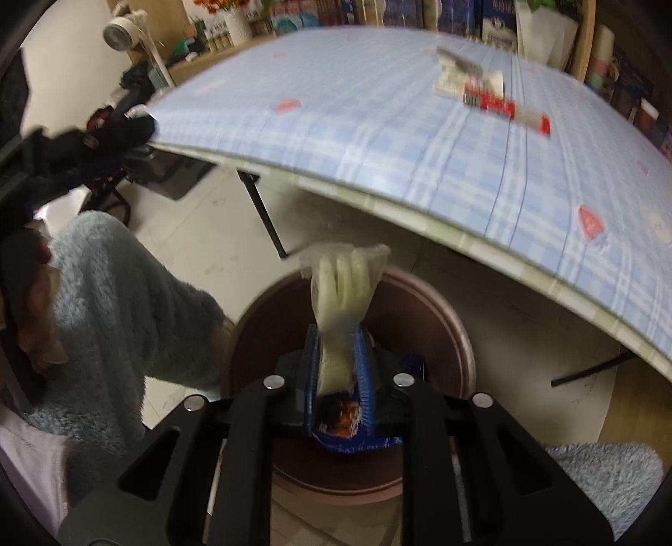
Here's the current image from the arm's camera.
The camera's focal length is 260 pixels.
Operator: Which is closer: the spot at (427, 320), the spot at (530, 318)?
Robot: the spot at (427, 320)
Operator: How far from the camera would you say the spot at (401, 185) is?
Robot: about 145 millimetres
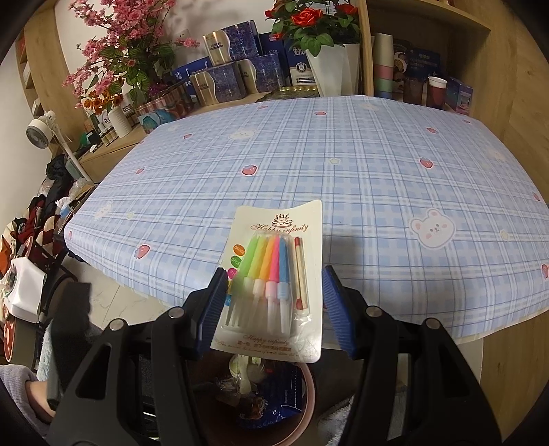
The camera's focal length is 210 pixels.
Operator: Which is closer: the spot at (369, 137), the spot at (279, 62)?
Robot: the spot at (369, 137)
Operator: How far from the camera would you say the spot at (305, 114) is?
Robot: about 455 millimetres
